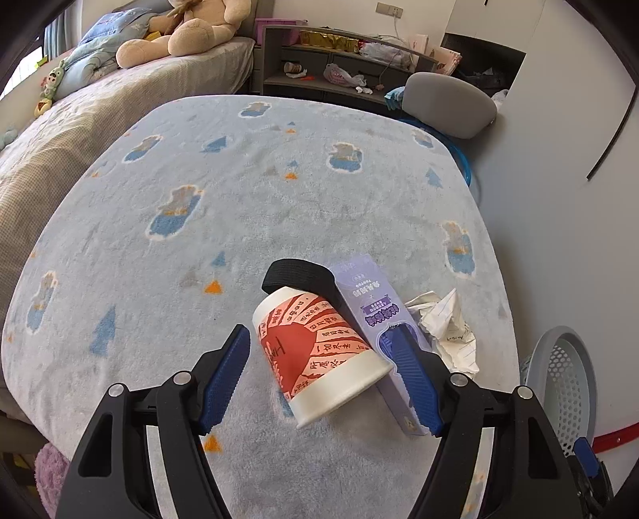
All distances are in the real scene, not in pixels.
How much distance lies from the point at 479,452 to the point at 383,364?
169mm

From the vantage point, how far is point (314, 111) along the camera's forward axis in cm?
41.4

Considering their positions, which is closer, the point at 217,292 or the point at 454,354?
the point at 454,354

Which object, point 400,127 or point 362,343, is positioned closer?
point 362,343

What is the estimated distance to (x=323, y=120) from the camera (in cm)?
39.6

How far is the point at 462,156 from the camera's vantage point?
730mm

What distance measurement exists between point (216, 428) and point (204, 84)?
1.117 metres

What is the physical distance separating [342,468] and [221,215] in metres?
0.262

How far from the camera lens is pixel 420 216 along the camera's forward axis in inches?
11.48

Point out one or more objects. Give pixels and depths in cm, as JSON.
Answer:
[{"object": "blue-patterned fleece-covered table", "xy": [280, 208], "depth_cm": 26.0}, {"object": "paper cup", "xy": [320, 355], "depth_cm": 12.5}]

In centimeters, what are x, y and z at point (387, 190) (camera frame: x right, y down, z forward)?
(8.9, -10.9, 30.7)

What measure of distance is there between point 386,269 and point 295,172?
0.169 metres

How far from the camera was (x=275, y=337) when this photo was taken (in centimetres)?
14.1

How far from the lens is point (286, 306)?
14.7 centimetres

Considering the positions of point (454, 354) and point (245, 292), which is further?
point (245, 292)

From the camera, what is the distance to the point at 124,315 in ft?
0.557

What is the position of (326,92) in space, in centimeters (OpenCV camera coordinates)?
(2.5, -87.1, 95.5)

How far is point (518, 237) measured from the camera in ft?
1.766
